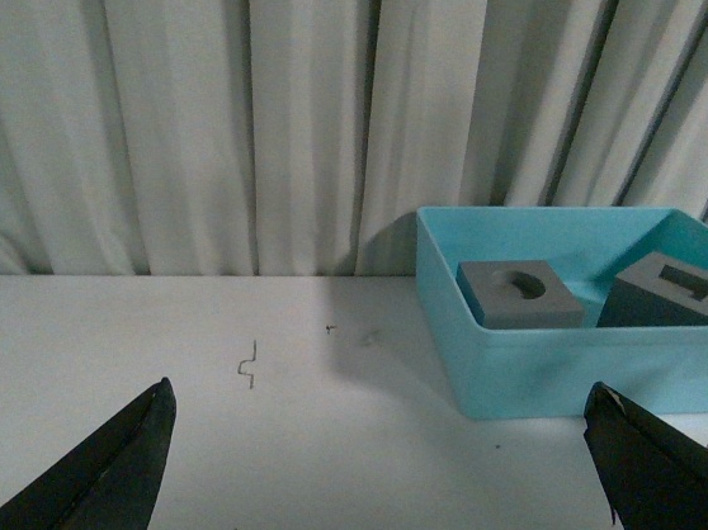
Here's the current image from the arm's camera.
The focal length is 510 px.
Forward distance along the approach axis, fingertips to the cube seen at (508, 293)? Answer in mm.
329 millimetres
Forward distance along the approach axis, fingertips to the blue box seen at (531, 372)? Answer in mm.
236 millimetres
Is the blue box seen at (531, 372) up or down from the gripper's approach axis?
Down
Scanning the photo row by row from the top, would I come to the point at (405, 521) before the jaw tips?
No
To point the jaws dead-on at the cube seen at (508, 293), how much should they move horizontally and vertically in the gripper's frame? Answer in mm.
Right: 166 millimetres and down: 179 millimetres
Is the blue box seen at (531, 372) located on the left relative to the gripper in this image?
No
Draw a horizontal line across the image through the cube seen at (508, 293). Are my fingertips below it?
Yes
